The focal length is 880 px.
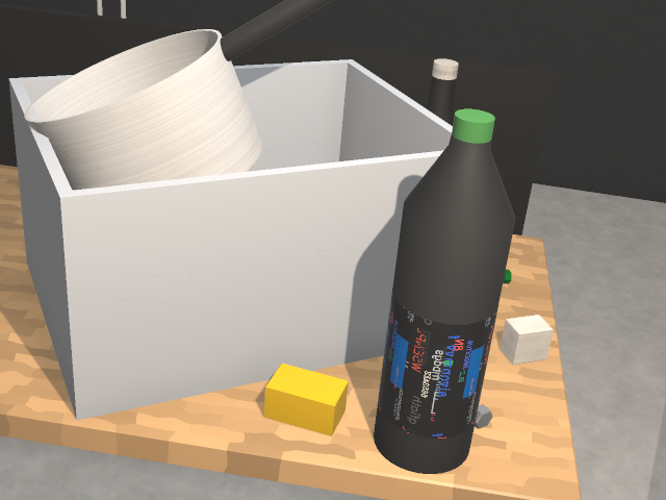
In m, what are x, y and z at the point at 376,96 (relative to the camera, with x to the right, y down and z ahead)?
(0.050, -0.177, 1.013)

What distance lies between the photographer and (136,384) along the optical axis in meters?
0.80

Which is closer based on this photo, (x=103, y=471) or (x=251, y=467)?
(x=251, y=467)

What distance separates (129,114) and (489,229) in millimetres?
323

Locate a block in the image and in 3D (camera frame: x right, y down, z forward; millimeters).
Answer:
(526,339), at (199, 92, 905)

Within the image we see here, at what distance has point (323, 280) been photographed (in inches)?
32.80

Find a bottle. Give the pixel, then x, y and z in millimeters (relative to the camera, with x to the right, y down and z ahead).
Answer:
(444, 303), at (87, 41, 681)

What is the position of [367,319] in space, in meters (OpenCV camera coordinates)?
(0.035, 0.069, 0.881)

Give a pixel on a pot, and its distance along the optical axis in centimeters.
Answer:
(164,115), 76.5 centimeters

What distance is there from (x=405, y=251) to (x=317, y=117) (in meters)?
0.43

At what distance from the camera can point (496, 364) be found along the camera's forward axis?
91.7 centimetres

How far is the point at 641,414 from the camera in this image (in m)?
2.16

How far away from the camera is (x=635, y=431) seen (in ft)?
6.88

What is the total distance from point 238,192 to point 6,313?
13.34 inches

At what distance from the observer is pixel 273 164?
42.84 inches

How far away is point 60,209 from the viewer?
0.69 meters

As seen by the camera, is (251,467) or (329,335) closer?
(251,467)

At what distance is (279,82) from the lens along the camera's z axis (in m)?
1.04

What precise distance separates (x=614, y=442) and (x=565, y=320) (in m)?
0.52
